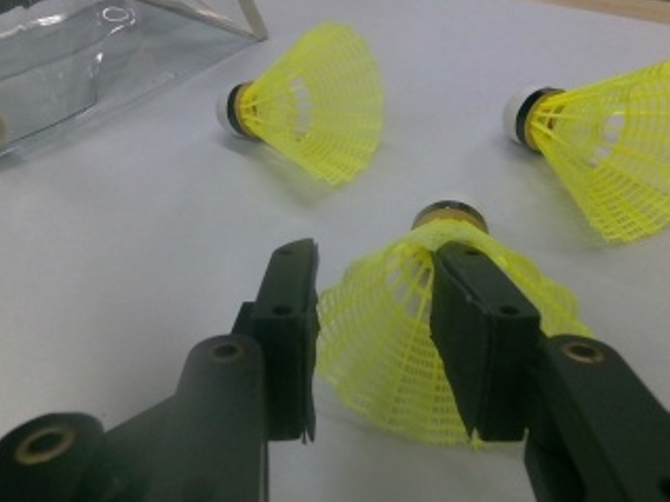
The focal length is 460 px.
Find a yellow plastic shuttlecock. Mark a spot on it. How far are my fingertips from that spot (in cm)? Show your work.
Where the fingertips would meet: pixel (371, 275), depth: about 11.2 cm
Yellow plastic shuttlecock: pixel (631, 133), depth: about 18.3 cm
Forward = object depth - fingertip depth = 18.3 - 11.2 = 7.1 cm
Right of the fingertips: about 11.1 cm
Down from the fingertips: about -5.3 cm
Total distance = sqrt(forward^2 + right^2 + down^2) = sqrt(7.1^2 + 11.1^2 + (-5.3)^2) = 14.2 cm
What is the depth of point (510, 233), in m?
0.18
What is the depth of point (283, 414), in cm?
7.8
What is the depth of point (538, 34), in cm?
29.1
